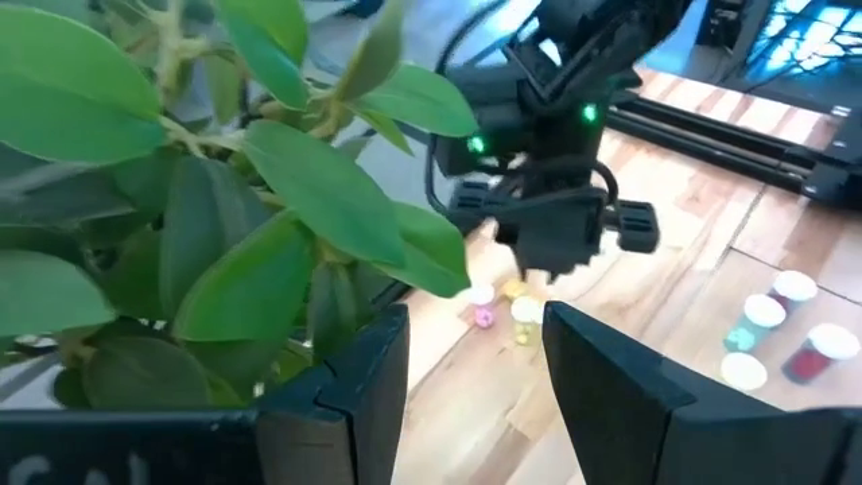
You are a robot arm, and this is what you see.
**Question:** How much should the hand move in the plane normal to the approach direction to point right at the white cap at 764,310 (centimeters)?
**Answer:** Right by 26.3 centimeters, down by 11.7 centimeters

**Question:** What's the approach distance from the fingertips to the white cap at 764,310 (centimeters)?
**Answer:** About 22.4 centimeters

